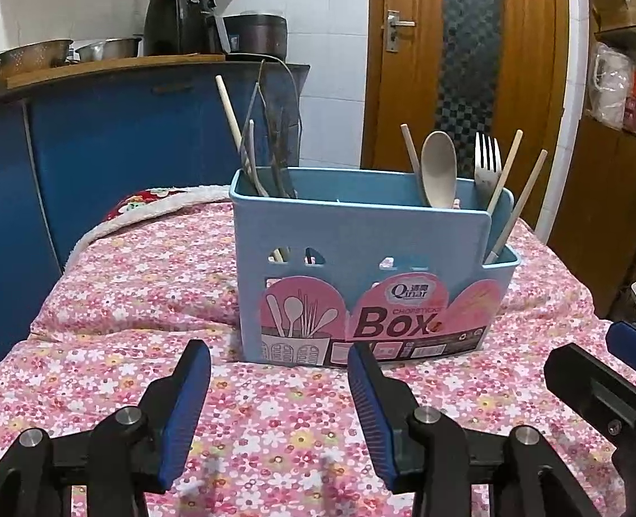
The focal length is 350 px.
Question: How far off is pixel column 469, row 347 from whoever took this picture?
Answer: Approximately 24.4 cm.

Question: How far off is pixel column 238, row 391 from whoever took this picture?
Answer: Approximately 19.6 cm.

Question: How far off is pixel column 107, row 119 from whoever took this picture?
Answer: Approximately 51.1 cm.

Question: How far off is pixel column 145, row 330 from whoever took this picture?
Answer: Approximately 25.6 cm.

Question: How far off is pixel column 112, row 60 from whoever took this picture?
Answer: Approximately 46.5 cm.

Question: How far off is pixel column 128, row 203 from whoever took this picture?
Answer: Approximately 40.7 cm.

